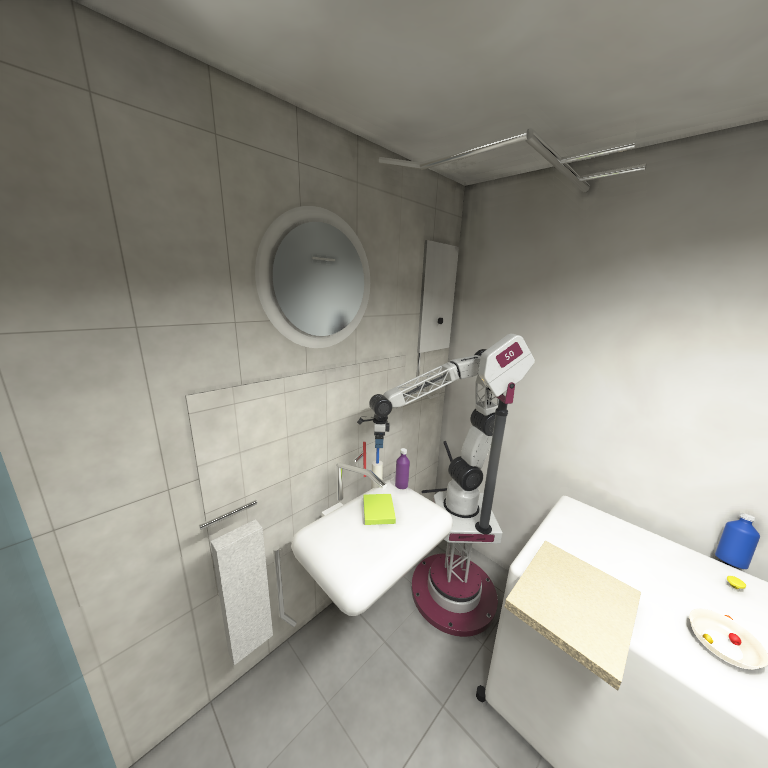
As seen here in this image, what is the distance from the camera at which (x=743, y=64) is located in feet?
2.87

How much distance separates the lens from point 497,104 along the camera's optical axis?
3.626ft

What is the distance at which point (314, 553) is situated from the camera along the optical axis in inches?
49.59

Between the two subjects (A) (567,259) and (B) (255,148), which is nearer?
(B) (255,148)

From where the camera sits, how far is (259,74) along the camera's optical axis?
993mm

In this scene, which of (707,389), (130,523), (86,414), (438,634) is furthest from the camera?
(438,634)

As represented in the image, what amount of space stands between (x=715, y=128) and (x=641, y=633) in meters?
1.89

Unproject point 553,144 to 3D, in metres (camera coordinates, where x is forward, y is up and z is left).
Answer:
(1.385, 1.066, -0.754)

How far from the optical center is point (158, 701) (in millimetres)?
1321

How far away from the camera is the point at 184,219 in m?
1.00

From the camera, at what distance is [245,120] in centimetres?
105.8

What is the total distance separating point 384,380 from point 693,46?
61.86 inches

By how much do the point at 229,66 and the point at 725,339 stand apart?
209.9cm

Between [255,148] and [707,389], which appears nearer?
[255,148]

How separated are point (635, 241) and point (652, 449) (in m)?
1.01

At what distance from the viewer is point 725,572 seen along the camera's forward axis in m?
1.30

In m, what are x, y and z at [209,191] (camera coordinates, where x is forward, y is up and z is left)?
(1.032, 0.638, 0.578)

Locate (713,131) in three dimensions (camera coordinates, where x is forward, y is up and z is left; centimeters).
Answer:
(123.0, 99.7, -130.1)

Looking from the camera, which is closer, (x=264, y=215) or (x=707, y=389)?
(x=264, y=215)

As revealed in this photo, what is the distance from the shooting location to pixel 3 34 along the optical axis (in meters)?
0.69

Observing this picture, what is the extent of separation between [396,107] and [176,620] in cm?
220.3

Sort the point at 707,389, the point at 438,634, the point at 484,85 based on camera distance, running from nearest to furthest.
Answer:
the point at 484,85
the point at 707,389
the point at 438,634

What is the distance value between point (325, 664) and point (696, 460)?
6.953 feet
